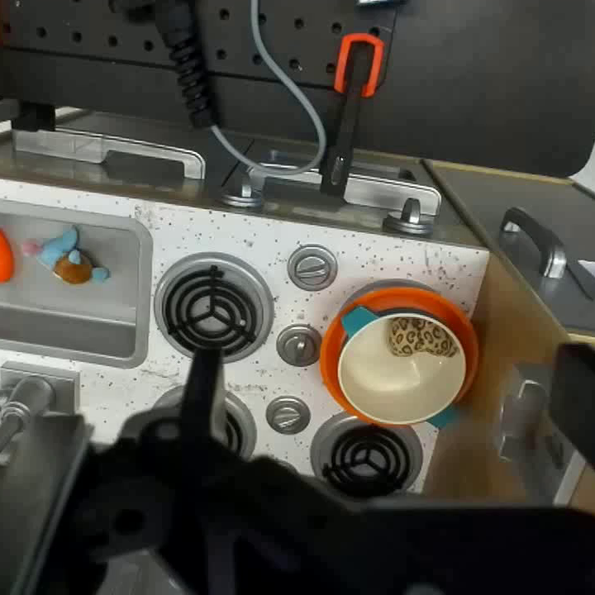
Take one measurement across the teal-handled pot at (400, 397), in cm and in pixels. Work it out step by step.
Physical size ≈ 12.7 cm
Edges: (338, 362), (465, 370)
Size in the image = √((465 − 338)² + (370 − 362)²) = 127 px
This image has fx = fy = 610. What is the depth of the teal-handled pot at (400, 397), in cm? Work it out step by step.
Depth = focal length × physical size ÷ size in the image = 610 × 12.7 ÷ 127 = 61.0 cm
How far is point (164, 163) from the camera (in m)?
0.745
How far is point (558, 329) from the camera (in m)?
0.478
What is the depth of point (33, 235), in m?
0.728
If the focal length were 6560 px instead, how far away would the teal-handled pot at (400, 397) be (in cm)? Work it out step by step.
Depth = focal length × physical size ÷ size in the image = 6560 × 12.7 ÷ 127 = 656.0 cm
